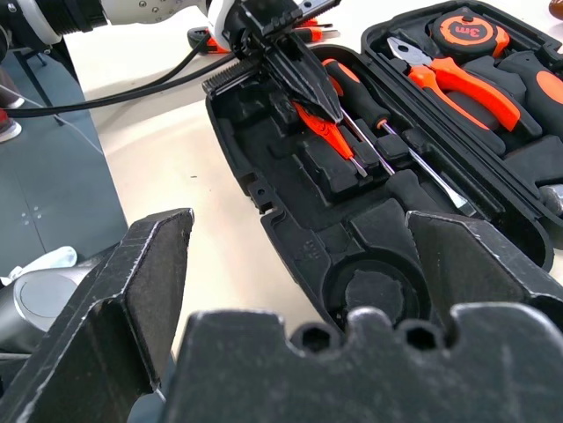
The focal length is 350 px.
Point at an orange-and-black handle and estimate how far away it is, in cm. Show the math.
Position in the image: (466, 37)
Endpoints: (436, 20), (498, 56)
Size in the image = sqrt((498 - 436)^2 + (56 - 20)^2) = 72 px
Actual size ≈ 6.3 cm
Distance from the camera = focal length * actual size / size in the image = 350 * 6.3 / 72 = 30.6 cm
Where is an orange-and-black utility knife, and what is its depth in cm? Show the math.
Position in the image: (436, 75)
Endpoints: (388, 42), (531, 138)
Size in the image = sqrt((531 - 388)^2 + (138 - 42)^2) = 172 px
Actual size ≈ 14.1 cm
Distance from the camera = focal length * actual size / size in the image = 350 * 14.1 / 172 = 28.7 cm
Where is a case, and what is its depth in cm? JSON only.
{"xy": [332, 222], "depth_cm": 23.1}
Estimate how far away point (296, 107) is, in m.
0.273
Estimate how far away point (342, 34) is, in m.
0.362
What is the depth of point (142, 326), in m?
0.063
